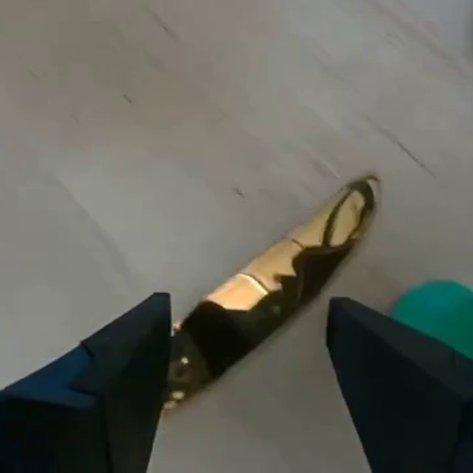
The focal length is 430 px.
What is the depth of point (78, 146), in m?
0.135
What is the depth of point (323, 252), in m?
0.109
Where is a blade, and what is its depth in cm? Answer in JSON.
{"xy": [260, 297], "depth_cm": 11.1}
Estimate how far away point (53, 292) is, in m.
0.132
